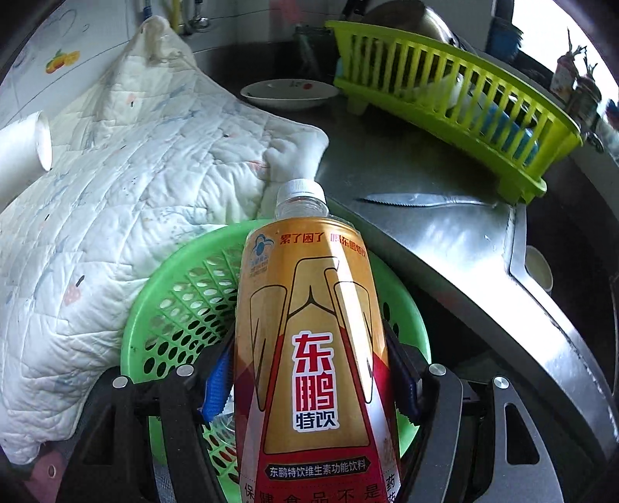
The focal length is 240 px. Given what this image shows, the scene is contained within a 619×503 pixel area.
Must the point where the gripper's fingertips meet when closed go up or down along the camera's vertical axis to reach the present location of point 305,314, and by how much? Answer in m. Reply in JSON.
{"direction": "up", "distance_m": 0.018}

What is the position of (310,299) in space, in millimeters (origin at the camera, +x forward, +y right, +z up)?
(88, 1, -13)

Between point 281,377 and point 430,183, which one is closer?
point 281,377

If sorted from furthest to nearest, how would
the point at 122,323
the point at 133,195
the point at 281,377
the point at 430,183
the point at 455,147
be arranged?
the point at 455,147, the point at 430,183, the point at 133,195, the point at 122,323, the point at 281,377

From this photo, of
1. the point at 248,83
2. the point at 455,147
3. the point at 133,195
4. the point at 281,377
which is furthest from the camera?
the point at 248,83

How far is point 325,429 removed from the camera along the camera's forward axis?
6.3 cm

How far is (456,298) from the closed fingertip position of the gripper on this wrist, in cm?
14.2

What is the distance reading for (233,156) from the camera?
23.6 cm

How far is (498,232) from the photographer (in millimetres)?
221

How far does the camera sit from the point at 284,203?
0.136 meters

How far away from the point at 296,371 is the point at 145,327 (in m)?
0.186

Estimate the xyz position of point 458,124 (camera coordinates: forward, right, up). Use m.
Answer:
(0.247, 0.213, 0.198)

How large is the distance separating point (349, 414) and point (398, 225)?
0.181m

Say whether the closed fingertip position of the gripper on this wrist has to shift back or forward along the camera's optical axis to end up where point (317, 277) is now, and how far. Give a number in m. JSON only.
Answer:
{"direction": "back", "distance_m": 0.037}

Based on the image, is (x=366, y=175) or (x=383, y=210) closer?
(x=383, y=210)

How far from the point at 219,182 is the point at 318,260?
17.2 cm

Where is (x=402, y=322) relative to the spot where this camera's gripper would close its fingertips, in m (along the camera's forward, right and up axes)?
(0.070, 0.084, -0.016)

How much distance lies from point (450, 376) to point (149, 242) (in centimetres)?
23.5

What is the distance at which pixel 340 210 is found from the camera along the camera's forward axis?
0.734ft

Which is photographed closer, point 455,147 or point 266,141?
point 266,141

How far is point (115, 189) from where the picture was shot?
0.212 meters

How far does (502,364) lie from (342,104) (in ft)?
1.616

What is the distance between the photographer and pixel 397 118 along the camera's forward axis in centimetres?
37.3

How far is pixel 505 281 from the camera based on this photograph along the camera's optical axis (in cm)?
18.2

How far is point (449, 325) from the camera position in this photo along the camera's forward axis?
21.4 centimetres

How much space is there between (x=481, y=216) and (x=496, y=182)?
12.3cm

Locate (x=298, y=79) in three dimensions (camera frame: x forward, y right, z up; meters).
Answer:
(0.410, -0.023, 0.404)
